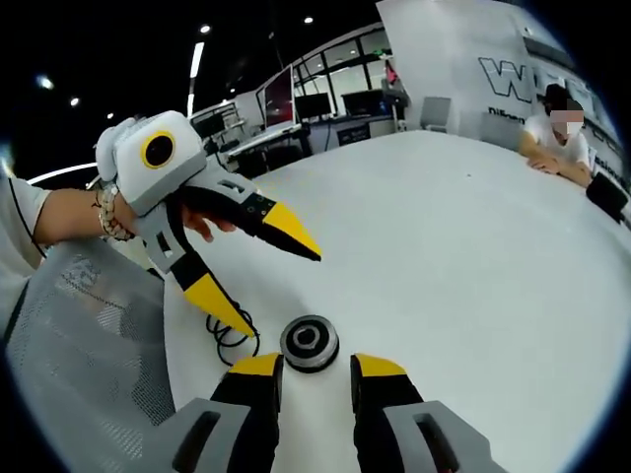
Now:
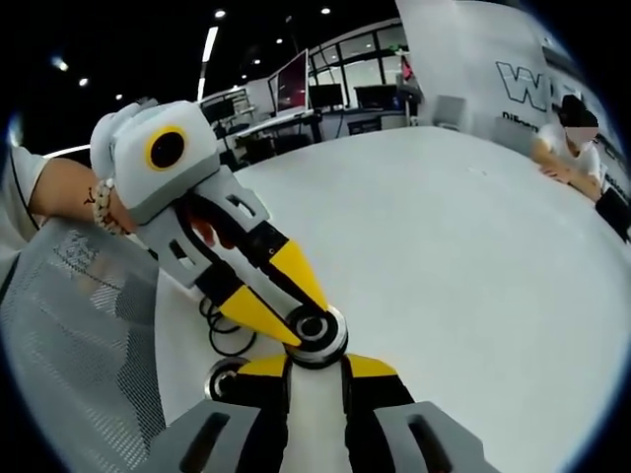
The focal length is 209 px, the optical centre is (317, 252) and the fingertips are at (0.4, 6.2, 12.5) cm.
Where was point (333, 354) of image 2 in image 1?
[324, 358]
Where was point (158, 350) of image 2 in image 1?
[170, 365]
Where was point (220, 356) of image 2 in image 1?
[228, 367]
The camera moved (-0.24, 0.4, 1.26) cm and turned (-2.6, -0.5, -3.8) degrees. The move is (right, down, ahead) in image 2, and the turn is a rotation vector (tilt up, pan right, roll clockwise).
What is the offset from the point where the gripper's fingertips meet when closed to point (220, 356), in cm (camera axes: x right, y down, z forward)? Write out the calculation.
Same point in image 1: (228, 367)
Lens distortion: too large to triangulate
Depth by eye ~ 13.1 cm
Right of the camera ~ -7.3 cm
Down from the camera ~ 7.8 cm
From the fingertips = (right, down, depth) - fingertips = (-7.3, 7.8, 13.1) - (0.4, 6.2, 12.5) = (-7.7, 1.6, 0.6) cm
Between the fingers? no
